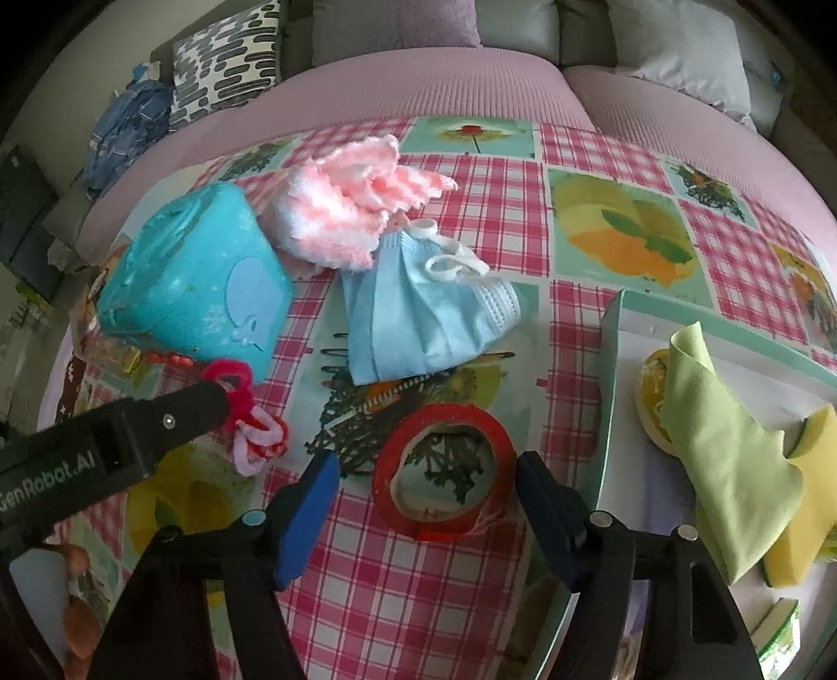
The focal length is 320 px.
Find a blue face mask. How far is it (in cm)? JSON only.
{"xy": [419, 314], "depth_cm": 13.8}
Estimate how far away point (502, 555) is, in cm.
11.4
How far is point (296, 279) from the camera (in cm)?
18.7
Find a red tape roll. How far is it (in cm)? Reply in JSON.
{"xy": [385, 484], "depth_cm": 11.8}
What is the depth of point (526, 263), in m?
0.167
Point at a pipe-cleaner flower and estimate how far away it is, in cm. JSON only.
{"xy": [251, 424], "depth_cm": 12.8}
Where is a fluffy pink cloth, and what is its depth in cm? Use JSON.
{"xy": [356, 204], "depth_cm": 14.7}
